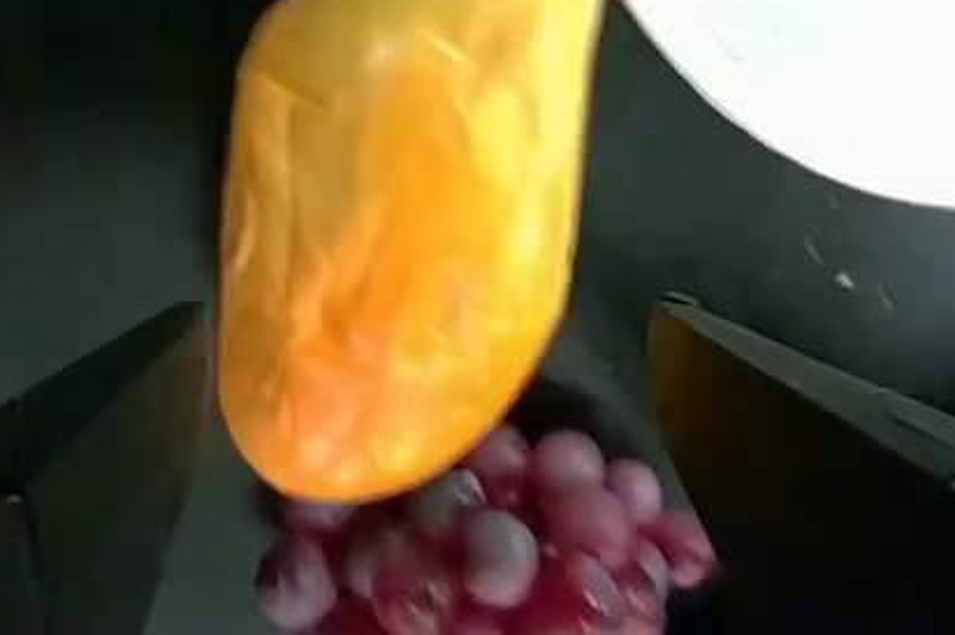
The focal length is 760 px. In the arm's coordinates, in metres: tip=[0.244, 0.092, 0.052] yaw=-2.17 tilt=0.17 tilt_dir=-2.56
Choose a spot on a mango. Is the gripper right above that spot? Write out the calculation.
Mango: at (413, 174)
Spot straight below the gripper: (421, 284)
Error right in the image ≈ -0.002 m
Error up in the image ≈ 0.019 m
Image right, in the arm's axes = (cos(yaw), sin(yaw)) = (cos(-2.17), sin(-2.17)) = (-0.564, -0.826)
Image up, in the arm's axes = (-sin(yaw), cos(yaw)) = (0.826, -0.564)
Move = error right × image right + error up × image up = -0.002 × (-0.564, -0.826) + 0.019 × (0.826, -0.564) = (0.017, -0.009) m
Goal = tip + move = (0.244, 0.092) + (0.017, -0.009) = (0.261, 0.083) m
Length of the move = √(0.017² + (-0.009)²) = 0.019 m
Lined up (within 0.02 m)? 0.019 < 0.02, so yes
